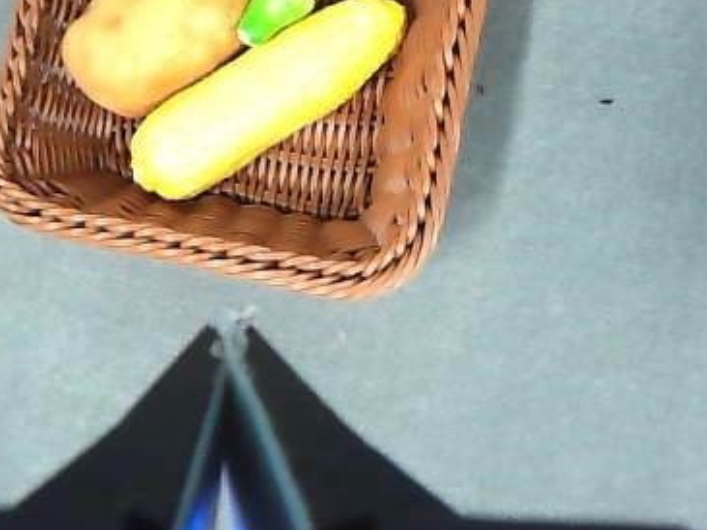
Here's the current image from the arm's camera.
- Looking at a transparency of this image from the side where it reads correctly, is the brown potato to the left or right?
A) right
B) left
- B
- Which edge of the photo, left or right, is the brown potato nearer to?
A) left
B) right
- A
